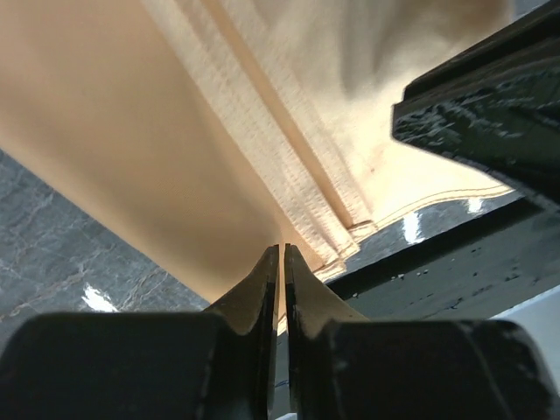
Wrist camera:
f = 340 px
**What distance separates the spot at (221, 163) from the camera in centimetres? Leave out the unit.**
12.9

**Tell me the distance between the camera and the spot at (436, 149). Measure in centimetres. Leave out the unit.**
10.4

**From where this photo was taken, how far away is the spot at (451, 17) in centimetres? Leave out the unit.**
12.4

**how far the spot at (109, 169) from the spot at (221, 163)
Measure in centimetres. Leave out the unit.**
3.9

